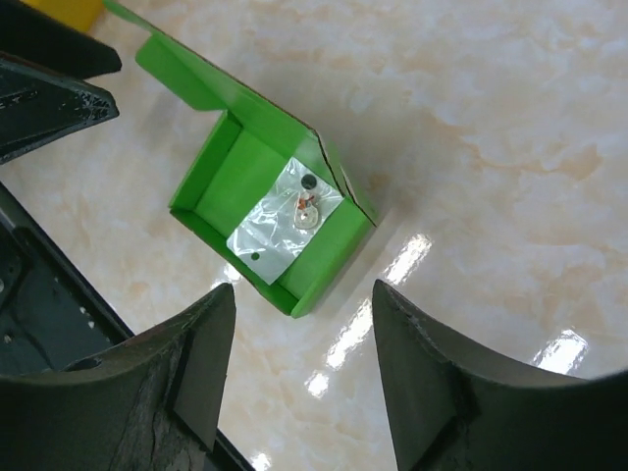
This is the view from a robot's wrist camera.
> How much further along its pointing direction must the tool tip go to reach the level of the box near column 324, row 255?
3.0 inches from the fingertips.
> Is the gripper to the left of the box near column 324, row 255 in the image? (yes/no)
yes
